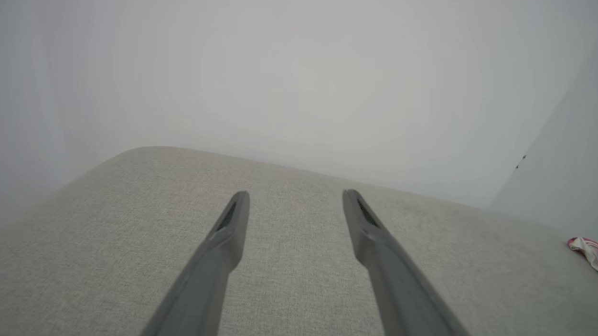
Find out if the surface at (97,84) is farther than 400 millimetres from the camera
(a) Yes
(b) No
(a)
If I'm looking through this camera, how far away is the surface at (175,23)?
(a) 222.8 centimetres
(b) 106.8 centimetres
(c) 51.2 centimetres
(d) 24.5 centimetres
(c)
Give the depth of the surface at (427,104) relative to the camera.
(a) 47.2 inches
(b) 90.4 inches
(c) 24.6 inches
(c)
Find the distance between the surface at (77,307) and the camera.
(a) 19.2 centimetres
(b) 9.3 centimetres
(a)
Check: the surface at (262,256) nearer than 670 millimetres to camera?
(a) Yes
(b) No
(a)
